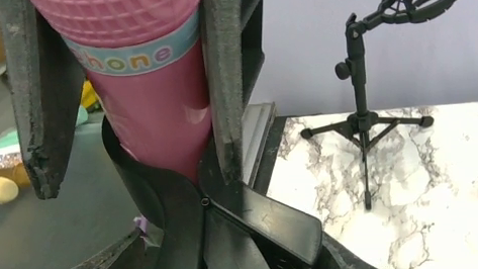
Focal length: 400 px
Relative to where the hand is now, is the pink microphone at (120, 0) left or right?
left
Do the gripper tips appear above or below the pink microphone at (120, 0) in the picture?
below
